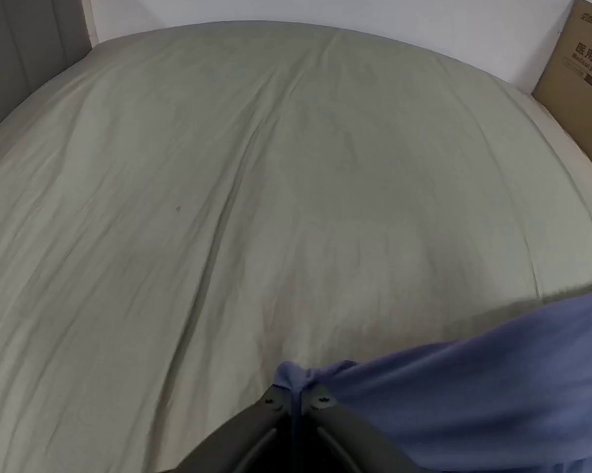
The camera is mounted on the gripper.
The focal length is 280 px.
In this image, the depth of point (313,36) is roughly 0.55 m.
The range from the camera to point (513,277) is 0.18 m.
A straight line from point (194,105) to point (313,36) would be 0.44 m long.
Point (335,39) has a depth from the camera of 0.55 m.
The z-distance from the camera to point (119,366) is 0.12 m.
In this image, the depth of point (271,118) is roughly 0.27 m.
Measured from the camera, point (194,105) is 0.29 m away.
